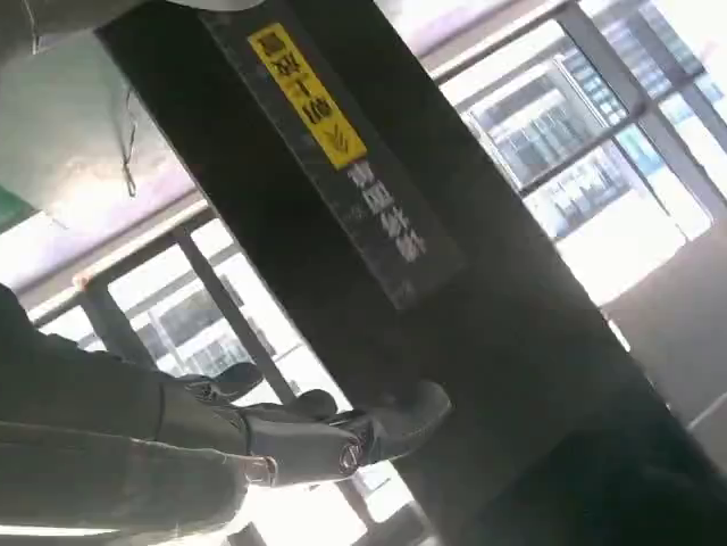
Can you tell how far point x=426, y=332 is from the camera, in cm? 26.5 cm
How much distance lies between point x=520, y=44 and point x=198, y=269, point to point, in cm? 232.3 cm
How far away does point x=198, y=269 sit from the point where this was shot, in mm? 2725 mm
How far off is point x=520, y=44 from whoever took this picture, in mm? 3023 mm
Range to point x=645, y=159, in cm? 300.9 cm
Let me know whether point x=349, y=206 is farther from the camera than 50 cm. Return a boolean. False
